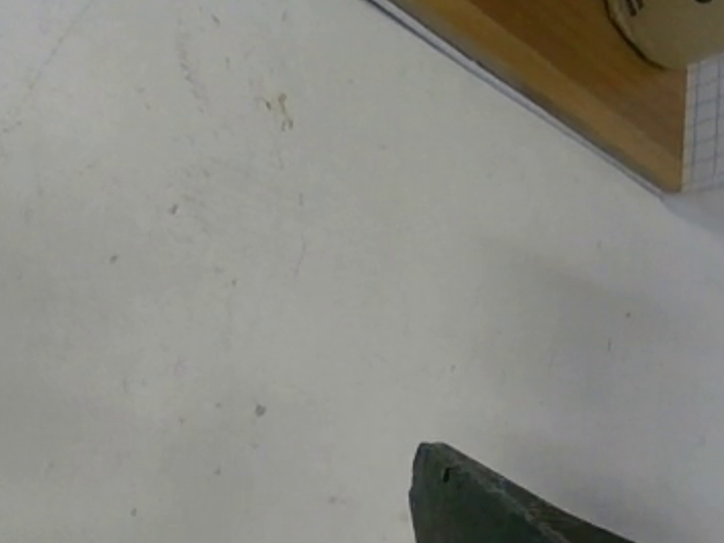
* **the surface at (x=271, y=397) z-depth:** 351 millimetres.
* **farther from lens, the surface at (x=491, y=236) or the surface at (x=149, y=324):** The surface at (x=491, y=236).
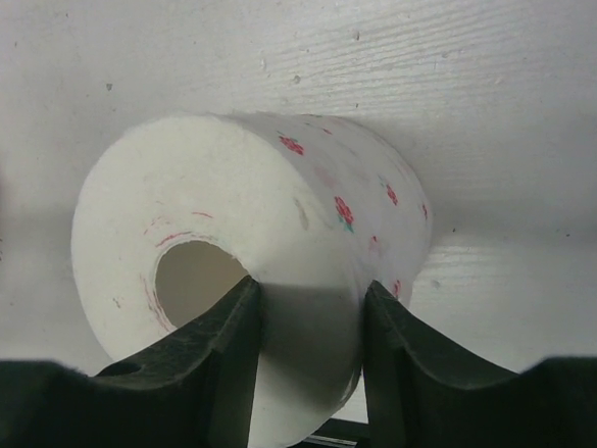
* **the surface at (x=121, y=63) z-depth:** 279 millimetres.
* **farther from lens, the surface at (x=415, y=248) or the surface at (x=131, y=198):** The surface at (x=415, y=248).
